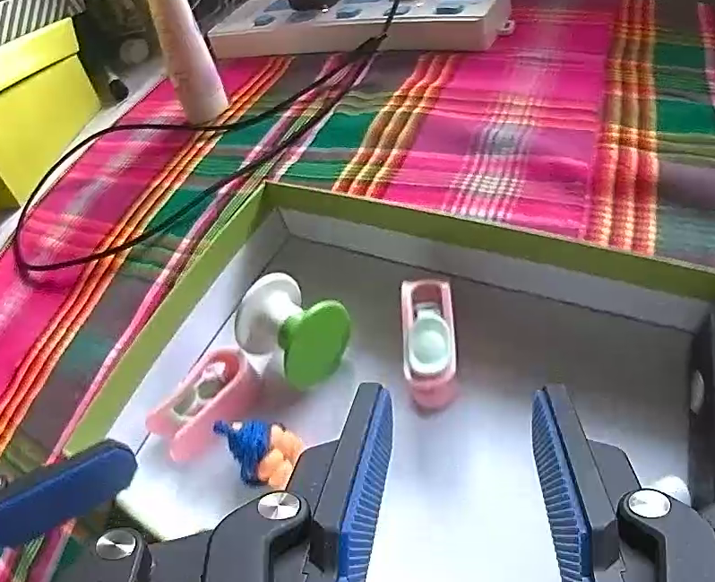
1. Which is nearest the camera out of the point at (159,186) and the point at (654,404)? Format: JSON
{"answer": "point at (654,404)"}
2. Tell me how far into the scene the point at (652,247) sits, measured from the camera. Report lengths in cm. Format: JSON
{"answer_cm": 20.6}
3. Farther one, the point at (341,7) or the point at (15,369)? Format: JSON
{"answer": "point at (341,7)"}
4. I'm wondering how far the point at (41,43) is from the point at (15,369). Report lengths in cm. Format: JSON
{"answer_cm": 29.1}
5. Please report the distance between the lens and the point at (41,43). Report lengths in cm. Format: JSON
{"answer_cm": 39.0}
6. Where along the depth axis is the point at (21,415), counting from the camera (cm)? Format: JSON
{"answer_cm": 24.9}
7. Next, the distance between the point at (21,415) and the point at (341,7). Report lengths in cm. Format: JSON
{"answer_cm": 36.0}
